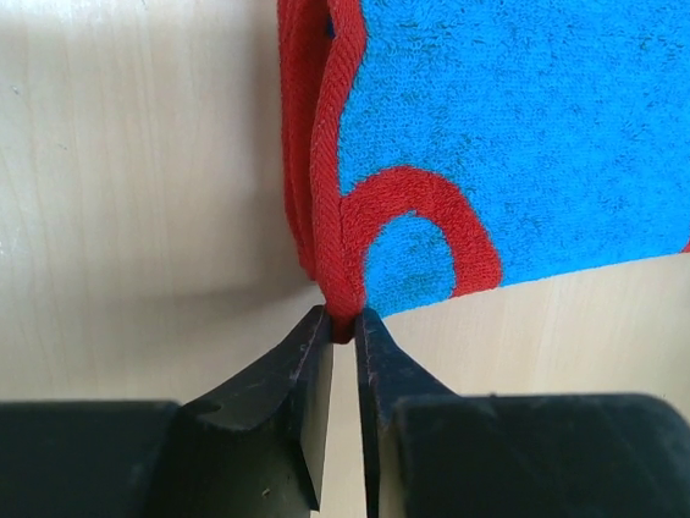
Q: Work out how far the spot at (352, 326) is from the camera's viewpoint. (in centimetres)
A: 14.5 centimetres
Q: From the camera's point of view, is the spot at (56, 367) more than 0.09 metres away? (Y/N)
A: Y
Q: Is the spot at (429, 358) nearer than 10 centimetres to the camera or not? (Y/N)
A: N
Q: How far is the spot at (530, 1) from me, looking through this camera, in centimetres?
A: 14.4 centimetres
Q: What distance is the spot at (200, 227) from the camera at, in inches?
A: 5.7 inches
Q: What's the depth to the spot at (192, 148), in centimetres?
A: 13.5 centimetres
